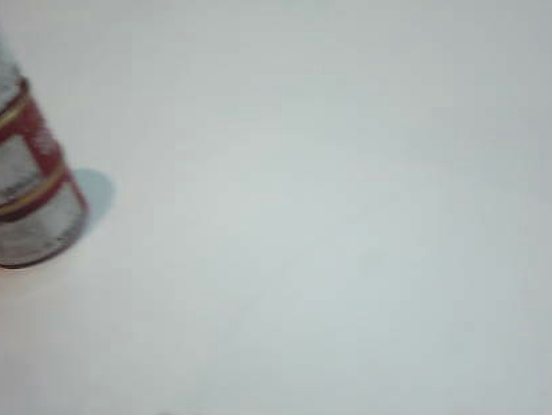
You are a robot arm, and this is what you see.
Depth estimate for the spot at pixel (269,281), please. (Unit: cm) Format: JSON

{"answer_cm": 25.2}

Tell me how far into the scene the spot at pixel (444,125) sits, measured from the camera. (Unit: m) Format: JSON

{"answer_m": 0.305}

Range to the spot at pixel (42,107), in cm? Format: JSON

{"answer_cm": 37.2}

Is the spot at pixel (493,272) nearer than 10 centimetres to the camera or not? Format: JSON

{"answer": false}

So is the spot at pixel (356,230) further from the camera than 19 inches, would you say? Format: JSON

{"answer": false}

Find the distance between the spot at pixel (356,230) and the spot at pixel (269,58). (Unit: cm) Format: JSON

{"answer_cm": 15.3}

